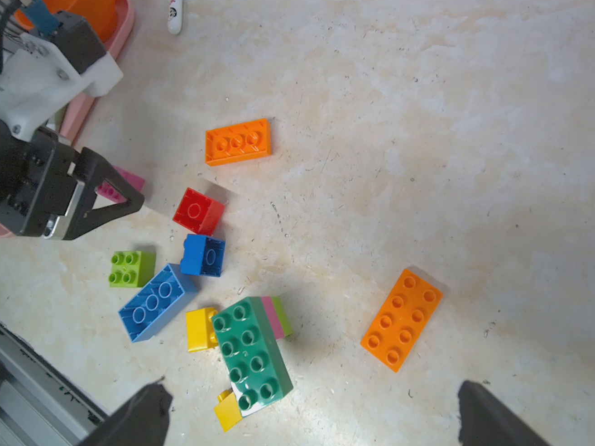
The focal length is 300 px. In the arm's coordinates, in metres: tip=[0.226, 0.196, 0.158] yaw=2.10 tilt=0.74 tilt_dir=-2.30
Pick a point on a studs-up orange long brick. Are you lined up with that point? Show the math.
Studs-up orange long brick: at (401, 319)
Where the gripper would land if lowered straight down: (365, 335)
Gap right in the image ≈ 0.026 m
Gap up in the image ≈ 0.011 m
Image right, in the arm's axes = (cos(yaw), sin(yaw)) = (cos(2.10), sin(2.10)) = (-0.505, 0.863)
Image up, in the arm's axes = (-sin(yaw), cos(yaw)) = (-0.863, -0.505)
Move = gap right × image right + gap up × image up = 0.026 × (-0.505, 0.863) + 0.011 × (-0.863, -0.505) = (-0.023, 0.017) m
New position = tip + move = (0.226, 0.196) + (-0.023, 0.017) = (0.203, 0.213) m
Distance to move = √((-0.023)² + 0.017²) = 0.029 m
Lined up (within 0.02 m)? 0.029 ≥ 0.02, so no
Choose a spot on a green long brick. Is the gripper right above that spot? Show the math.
Green long brick: at (251, 347)
Where the gripper would land if lowered straight down: (365, 335)
Gap right in the image ≈ -0.069 m
Gap up in the image ≈ -0.005 m
Image right, in the arm's axes = (cos(yaw), sin(yaw)) = (cos(2.10), sin(2.10)) = (-0.505, 0.863)
Image up, in the arm's axes = (-sin(yaw), cos(yaw)) = (-0.863, -0.505)
Move = gap right × image right + gap up × image up = -0.069 × (-0.505, 0.863) + (-0.005) × (-0.863, -0.505) = (0.039, -0.057) m
New position = tip + move = (0.226, 0.196) + (0.039, -0.057) = (0.265, 0.139) m
Distance to move = √(0.039² + (-0.057)²) = 0.069 m
Lined up (within 0.02 m)? 0.069 ≥ 0.02, so no
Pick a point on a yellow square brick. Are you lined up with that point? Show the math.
Yellow square brick: at (200, 328)
Where the gripper would land if lowered straight down: (365, 335)
Gap right in the image ≈ -0.137 m
Gap up in the image ≈ 0.000 m
Image right, in the arm's axes = (cos(yaw), sin(yaw)) = (cos(2.10), sin(2.10)) = (-0.505, 0.863)
Image up, in the arm's axes = (-sin(yaw), cos(yaw)) = (-0.863, -0.505)
Move = gap right × image right + gap up × image up = -0.137 × (-0.505, 0.863) + 0.000 × (-0.863, -0.505) = (0.069, -0.118) m
New position = tip + move = (0.226, 0.196) + (0.069, -0.118) = (0.295, 0.078) m
Distance to move = √(0.069² + (-0.118)²) = 0.137 m
Lined up (within 0.02 m)? 0.137 ≥ 0.02, so no
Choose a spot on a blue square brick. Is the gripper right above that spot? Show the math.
Blue square brick: at (203, 255)
Where the gripper would land if lowered straight down: (365, 335)
Gap right in the image ≈ -0.133 m
Gap up in the image ≈ 0.057 m
Image right, in the arm's axes = (cos(yaw), sin(yaw)) = (cos(2.10), sin(2.10)) = (-0.505, 0.863)
Image up, in the arm's axes = (-sin(yaw), cos(yaw)) = (-0.863, -0.505)
Move = gap right × image right + gap up × image up = -0.133 × (-0.505, 0.863) + 0.057 × (-0.863, -0.505) = (0.018, -0.144) m
New position = tip + move = (0.226, 0.196) + (0.018, -0.144) = (0.244, 0.052) m
Distance to move = √(0.018² + (-0.144)²) = 0.145 m
Lined up (within 0.02 m)? 0.145 ≥ 0.02, so no
